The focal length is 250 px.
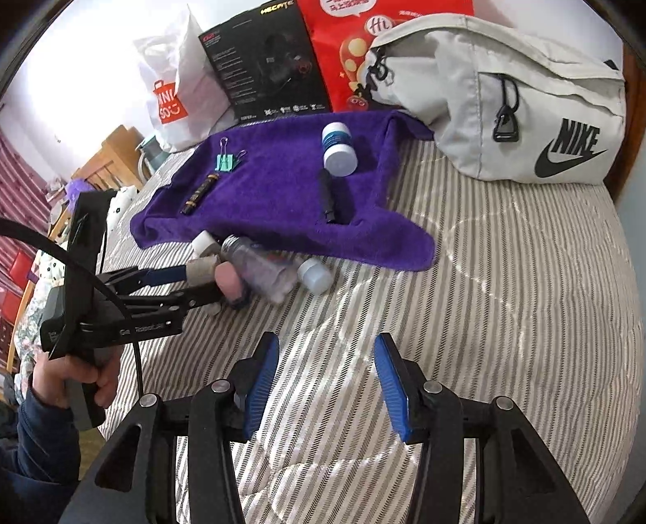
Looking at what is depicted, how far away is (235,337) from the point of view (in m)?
0.21

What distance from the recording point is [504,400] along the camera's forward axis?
0.192ft

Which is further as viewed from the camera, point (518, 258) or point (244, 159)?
point (244, 159)

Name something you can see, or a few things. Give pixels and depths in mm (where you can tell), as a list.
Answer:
- purple towel (280, 192): 287 mm
- grey Nike bag (526, 103)

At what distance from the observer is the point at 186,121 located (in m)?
0.40

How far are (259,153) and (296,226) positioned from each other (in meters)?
0.22

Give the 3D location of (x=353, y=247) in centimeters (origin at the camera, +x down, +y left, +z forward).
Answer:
(-1.1, -2.4, 19.8)

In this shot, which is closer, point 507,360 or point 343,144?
point 507,360

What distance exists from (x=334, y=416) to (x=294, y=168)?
280mm

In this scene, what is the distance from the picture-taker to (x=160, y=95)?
34.1cm

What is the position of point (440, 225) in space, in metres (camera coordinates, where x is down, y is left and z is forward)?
(-0.036, -0.109, 0.215)

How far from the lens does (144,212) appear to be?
0.31 metres

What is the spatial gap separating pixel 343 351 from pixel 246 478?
5.34 inches

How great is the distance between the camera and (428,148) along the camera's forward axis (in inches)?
10.91

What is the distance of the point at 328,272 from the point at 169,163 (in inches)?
21.24

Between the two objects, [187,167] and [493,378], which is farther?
[187,167]

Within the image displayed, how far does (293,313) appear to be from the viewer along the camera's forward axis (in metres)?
0.21

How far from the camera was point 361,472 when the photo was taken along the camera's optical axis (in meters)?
0.12
